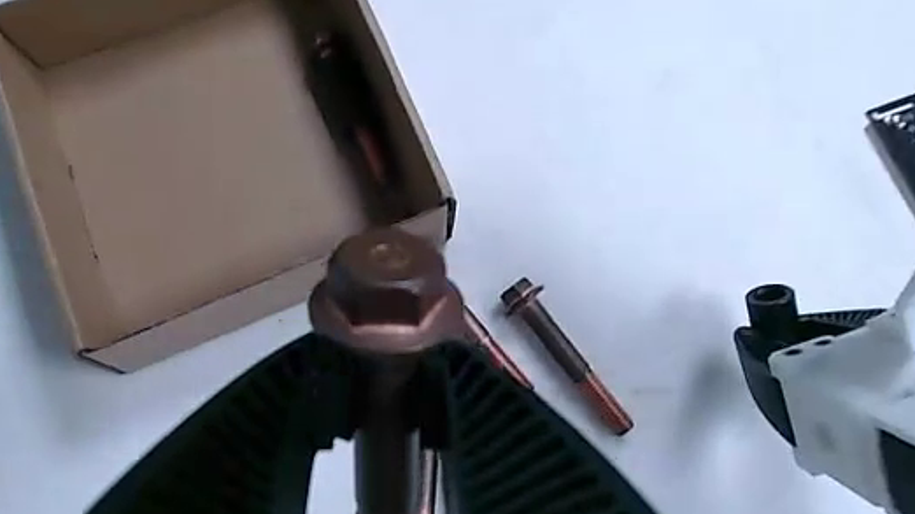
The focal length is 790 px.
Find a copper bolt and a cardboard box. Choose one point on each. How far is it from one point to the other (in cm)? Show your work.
Copper bolt: pixel (521, 297), depth ≈ 33.1 cm
Cardboard box: pixel (191, 186), depth ≈ 36.0 cm
Gap in the image plane ≈ 15.4 cm
Depth gap = 36.0 − 33.1 = 2.9 cm
Total distance = √(gap in the image plane² + depth gap²) = √(15.4² + 2.9²) = 15.7 cm
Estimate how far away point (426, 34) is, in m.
0.387
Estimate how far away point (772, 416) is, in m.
0.288
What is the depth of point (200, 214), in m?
0.356
